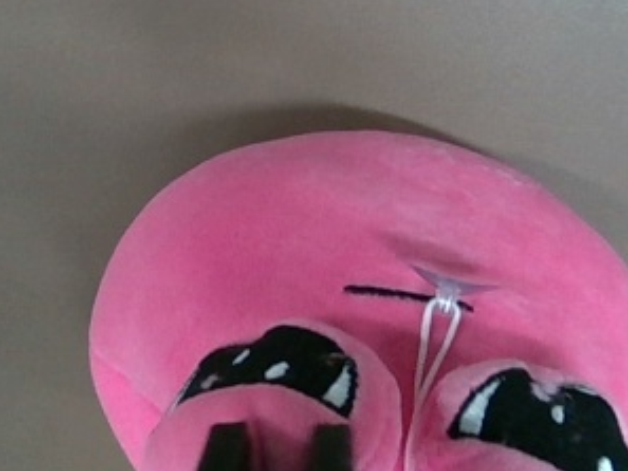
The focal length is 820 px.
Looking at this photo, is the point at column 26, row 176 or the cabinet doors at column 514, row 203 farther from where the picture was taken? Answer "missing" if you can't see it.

missing

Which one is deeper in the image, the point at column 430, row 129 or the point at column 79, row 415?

the point at column 79, row 415

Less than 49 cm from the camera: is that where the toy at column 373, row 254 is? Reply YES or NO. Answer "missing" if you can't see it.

YES

